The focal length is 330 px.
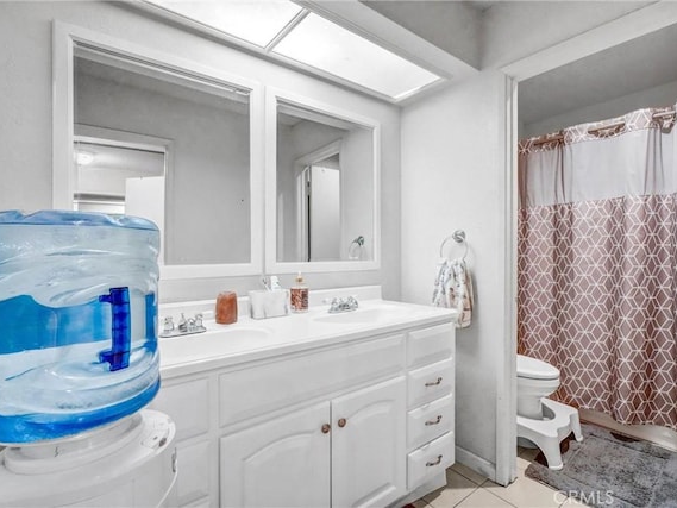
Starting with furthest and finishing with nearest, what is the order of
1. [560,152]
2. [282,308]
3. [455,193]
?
[560,152]
[455,193]
[282,308]

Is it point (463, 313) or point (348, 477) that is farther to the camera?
point (463, 313)

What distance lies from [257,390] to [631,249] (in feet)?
7.75

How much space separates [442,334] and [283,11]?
156 cm

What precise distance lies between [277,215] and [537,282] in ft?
6.64

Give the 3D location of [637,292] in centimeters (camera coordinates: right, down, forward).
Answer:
(184, 23, 205)

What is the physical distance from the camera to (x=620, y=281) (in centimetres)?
215

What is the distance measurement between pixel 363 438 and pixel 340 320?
529mm

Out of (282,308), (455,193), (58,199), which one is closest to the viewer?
(58,199)

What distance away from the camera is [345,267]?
6.34 feet

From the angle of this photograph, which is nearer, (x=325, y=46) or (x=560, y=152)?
(x=325, y=46)

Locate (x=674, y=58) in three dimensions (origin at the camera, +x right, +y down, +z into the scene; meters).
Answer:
(2.03, -1.18, 2.02)

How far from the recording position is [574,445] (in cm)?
202

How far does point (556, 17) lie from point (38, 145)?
6.89 feet

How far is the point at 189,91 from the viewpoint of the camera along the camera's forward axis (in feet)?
4.72

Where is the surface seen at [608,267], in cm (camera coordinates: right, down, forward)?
(178, 9, 220)

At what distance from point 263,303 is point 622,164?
2390 millimetres

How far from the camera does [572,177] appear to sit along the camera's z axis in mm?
2364

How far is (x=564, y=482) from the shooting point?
66.4 inches

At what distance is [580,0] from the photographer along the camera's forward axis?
1384 millimetres

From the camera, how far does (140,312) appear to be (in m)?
0.82

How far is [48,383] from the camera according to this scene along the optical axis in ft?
2.17

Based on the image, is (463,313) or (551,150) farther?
(551,150)
